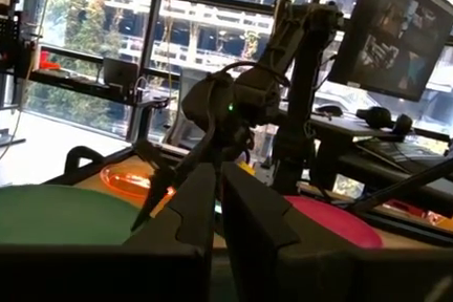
Relative to the jaws and in their own frame, the teal plate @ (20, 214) is 0.227 m left, 0.219 m down and 0.278 m forward.
